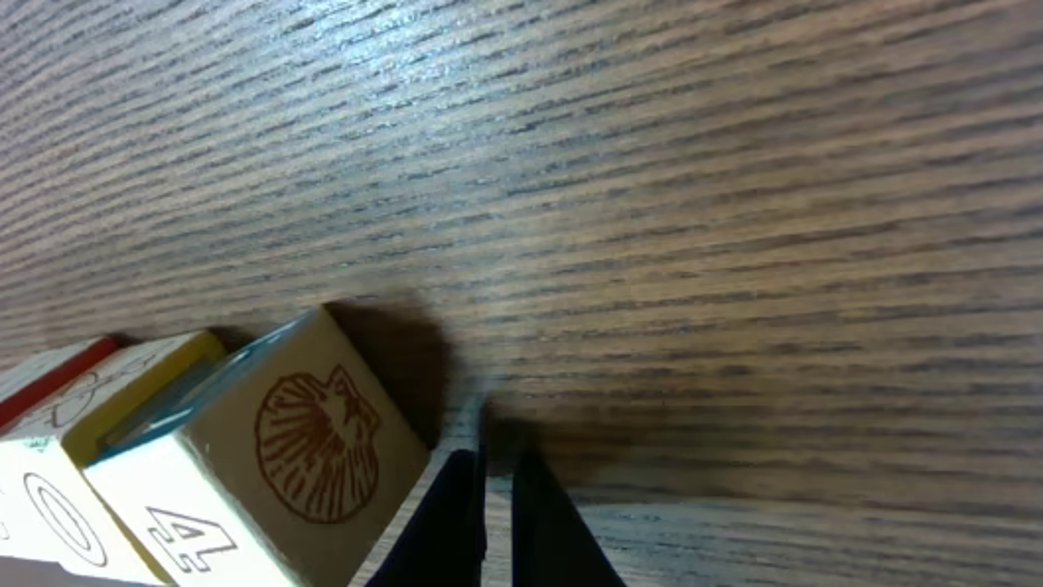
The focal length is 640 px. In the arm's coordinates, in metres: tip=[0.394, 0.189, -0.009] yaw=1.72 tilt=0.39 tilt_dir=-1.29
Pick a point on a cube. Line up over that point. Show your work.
Cube: at (257, 483)
Going straight down, the gripper lands at: (508, 459)
Offset right in the image ≈ -0.025 m
Offset up in the image ≈ 0.010 m, ignoring height (the point only appears below the landing spot because of the viewpoint)
Image right, in the arm's axes = (cos(yaw), sin(yaw)) = (cos(1.72), sin(1.72)) = (-0.149, 0.989)
Image up, in the arm's axes = (-sin(yaw), cos(yaw)) = (-0.989, -0.149)
Move = offset right · image right + offset up · image up = -0.025 · (-0.149, 0.989) + 0.010 · (-0.989, -0.149) = (-0.006, -0.026) m
New position = tip + move = (0.394, 0.189) + (-0.006, -0.026) = (0.388, 0.163) m
Length of the move = √((-0.006)² + (-0.026)²) = 0.027 m
Already lined up (within 0.02 m)? 0.027 ≥ 0.02, so no
